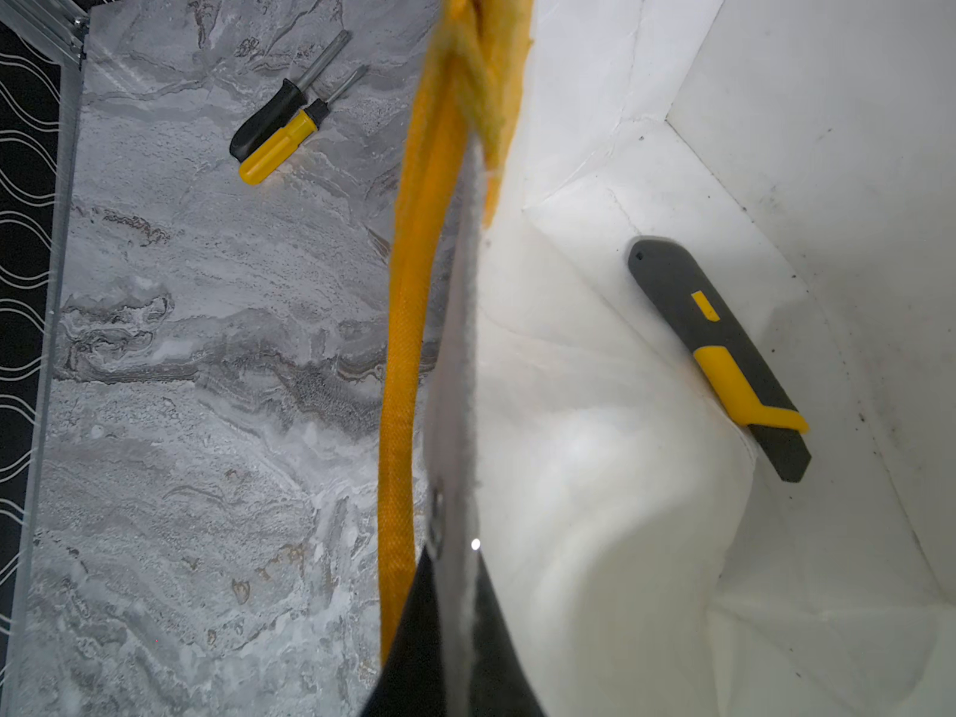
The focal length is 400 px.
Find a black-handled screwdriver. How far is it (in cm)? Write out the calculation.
Pixel: (270, 118)
Edge pixels: (234, 156), (349, 32)
Size in the image = √((349 − 234)² + (156 − 32)²) = 169 px
Actual size ≈ 14.3 cm
Depth = focal length × actual size ÷ size in the image = 400 × 14.3 ÷ 169 = 33.8 cm
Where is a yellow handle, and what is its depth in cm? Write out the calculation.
Pixel: (267, 158)
Edge pixels: (243, 179), (311, 118)
Size in the image = √((311 − 243)² + (179 − 118)²) = 91 px
Actual size ≈ 7.3 cm
Depth = focal length × actual size ÷ size in the image = 400 × 7.3 ÷ 91 = 32.1 cm
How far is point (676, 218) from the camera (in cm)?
27.6
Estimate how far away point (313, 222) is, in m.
0.330
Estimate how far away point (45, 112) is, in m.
0.421
